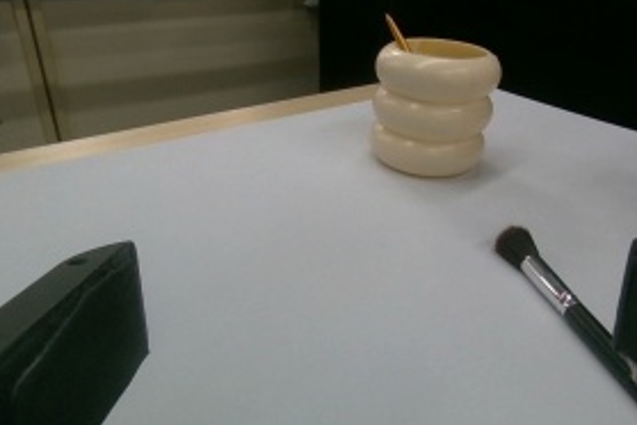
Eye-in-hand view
> The cream holder at x=437, y=78 — how wide is it in reality, in metres? Round it.
Around 0.10 m
> If you measured from the camera, would the cream holder at x=437, y=78 or the brush at x=514, y=245 be closer?
The brush
